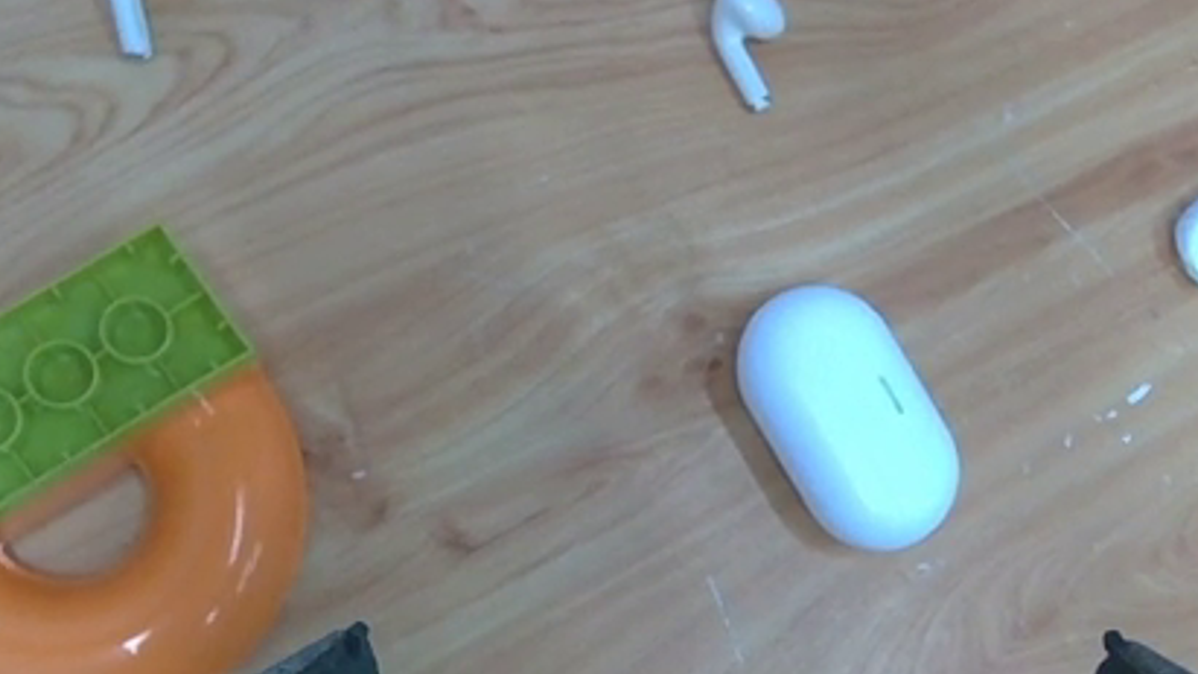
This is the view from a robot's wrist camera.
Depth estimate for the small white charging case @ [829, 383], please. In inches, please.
about 11.6 inches
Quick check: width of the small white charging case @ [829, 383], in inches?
about 1.5 inches
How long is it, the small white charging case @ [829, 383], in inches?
about 2.6 inches
